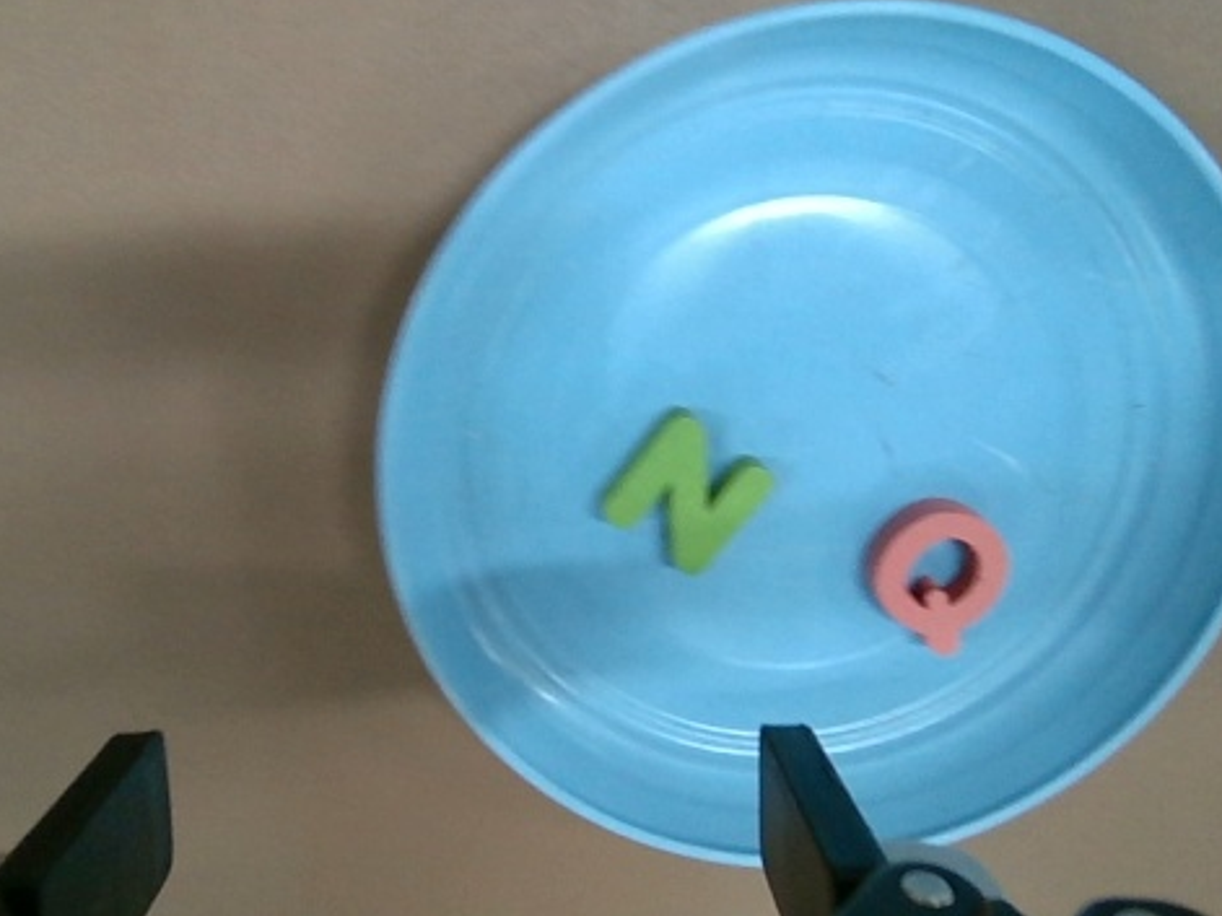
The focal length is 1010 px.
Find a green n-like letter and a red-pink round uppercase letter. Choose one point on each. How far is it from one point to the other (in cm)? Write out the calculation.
Green n-like letter: at (665, 470), depth ~ 23.0 cm
Red-pink round uppercase letter: at (924, 605), depth ~ 24.2 cm
Difference in the image plane ~ 7.3 cm
Depth difference = 24.2 - 23.0 = 1.2 cm
Straight-line distance = sqrt(difference in the image plane**2 + depth difference**2) = sqrt(7.3**2 + 1.2**2) = 7.4 cm
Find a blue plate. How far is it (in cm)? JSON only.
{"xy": [906, 242], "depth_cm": 22.5}
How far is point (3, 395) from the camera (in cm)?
22.9
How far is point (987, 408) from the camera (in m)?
0.236
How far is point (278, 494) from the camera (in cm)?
23.8
